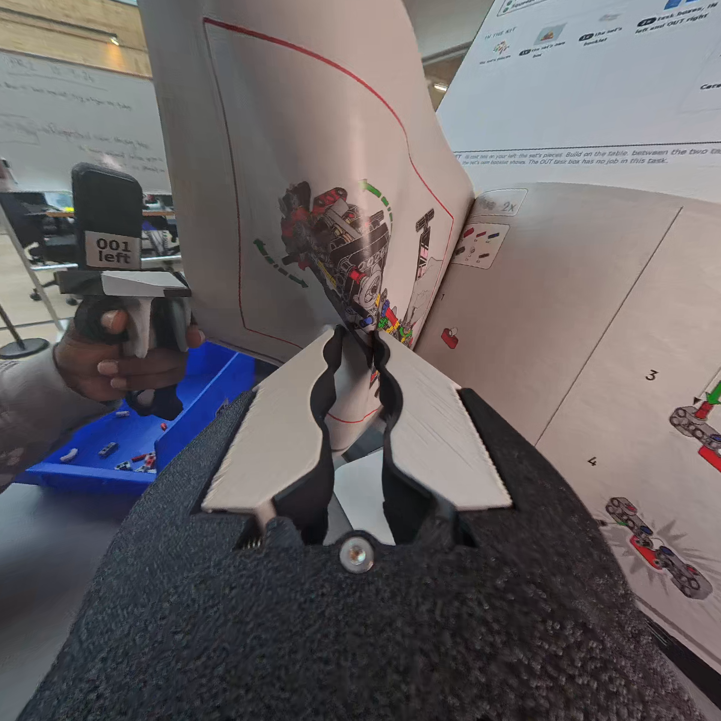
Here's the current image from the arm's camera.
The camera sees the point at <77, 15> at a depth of 4265 mm.
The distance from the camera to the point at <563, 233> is 176 mm.
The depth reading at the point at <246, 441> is 78 mm.
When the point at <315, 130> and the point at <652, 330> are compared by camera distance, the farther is the point at <652, 330>.
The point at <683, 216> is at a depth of 148 mm.
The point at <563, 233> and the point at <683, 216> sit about 49 mm from each other.
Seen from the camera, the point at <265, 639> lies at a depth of 43 mm.
